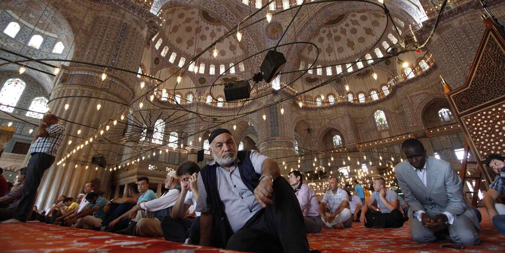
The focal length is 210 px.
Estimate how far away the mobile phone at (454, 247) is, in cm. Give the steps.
Edges: (441, 245), (465, 247)
Physical span parallel to the image plane ≈ 17.3 cm
Span in pixels = √((465 − 441)² + (247 − 245)²) = 24 px
Depth = focal length × physical span ÷ span in pixels = 210 × 17.3 ÷ 24 = 151.4 cm
